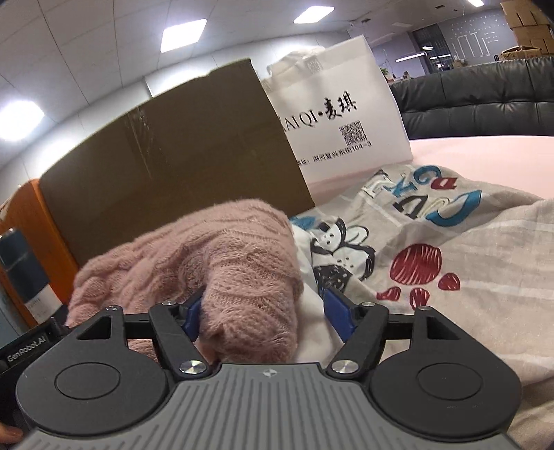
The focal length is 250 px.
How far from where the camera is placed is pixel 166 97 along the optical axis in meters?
0.334

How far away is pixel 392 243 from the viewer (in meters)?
0.209

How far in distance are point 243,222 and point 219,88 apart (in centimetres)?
30.2

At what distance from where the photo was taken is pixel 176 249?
0.508ft

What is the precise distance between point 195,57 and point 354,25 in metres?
3.603

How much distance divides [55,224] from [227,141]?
1.054ft

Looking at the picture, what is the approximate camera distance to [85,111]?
2.863 metres

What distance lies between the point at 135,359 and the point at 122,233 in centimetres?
36.7

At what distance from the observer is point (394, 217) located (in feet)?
0.804

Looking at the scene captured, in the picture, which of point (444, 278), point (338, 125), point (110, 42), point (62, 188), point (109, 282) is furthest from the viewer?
point (110, 42)

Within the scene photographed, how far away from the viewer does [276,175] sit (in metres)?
0.401

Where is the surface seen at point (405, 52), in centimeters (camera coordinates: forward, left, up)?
(435.9, -319.9, 415.1)

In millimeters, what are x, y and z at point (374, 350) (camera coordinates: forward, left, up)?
(64, -30, -35)

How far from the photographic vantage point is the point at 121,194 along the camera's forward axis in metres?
0.348

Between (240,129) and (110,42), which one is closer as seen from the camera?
(240,129)

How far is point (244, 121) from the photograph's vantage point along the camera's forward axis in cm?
36.8

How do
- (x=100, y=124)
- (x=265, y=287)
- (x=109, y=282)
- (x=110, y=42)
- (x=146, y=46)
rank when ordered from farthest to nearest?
(x=100, y=124) → (x=146, y=46) → (x=110, y=42) → (x=109, y=282) → (x=265, y=287)

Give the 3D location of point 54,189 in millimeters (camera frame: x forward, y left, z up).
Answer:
(311, 353, 66)

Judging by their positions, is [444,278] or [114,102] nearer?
[444,278]

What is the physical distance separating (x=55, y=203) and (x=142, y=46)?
10.440 feet

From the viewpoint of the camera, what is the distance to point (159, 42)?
2419 mm

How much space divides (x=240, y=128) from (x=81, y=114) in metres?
4.063
